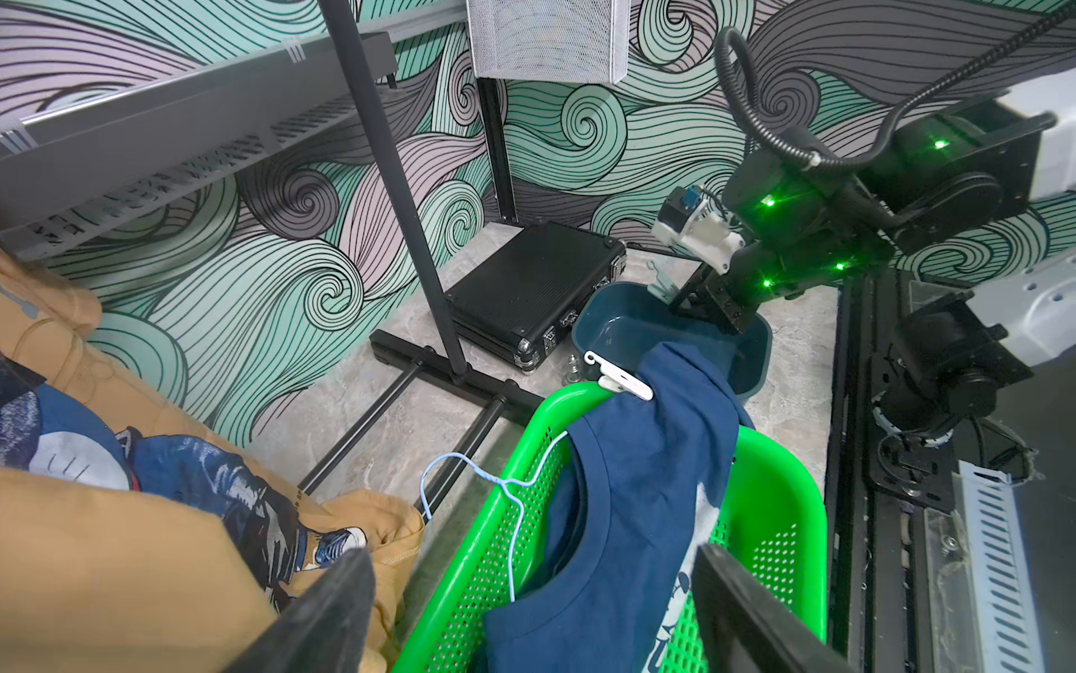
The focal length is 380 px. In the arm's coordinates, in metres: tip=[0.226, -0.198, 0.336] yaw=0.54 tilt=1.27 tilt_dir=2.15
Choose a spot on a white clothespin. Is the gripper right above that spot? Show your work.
White clothespin: pixel (618, 382)
Where the gripper would land: below the image
Offset right in the image ≈ 0.062 m
Offset up in the image ≈ 0.222 m
Image right, in the arm's axes = (cos(yaw), sin(yaw)) = (cos(0.54), sin(0.54)) = (0.858, 0.514)
Image up, in the arm's axes = (-sin(yaw), cos(yaw)) = (-0.514, 0.858)
Move = offset right × image right + offset up × image up = 0.062 × (0.858, 0.514) + 0.222 × (-0.514, 0.858) = (-0.061, 0.222) m
Goal = tip + move = (0.226, -0.198) + (-0.061, 0.222) = (0.165, 0.024) m
Length of the move = √((-0.061)² + 0.222²) = 0.230 m
Lined up (within 0.02 m)? 0.230 ≥ 0.02, so no
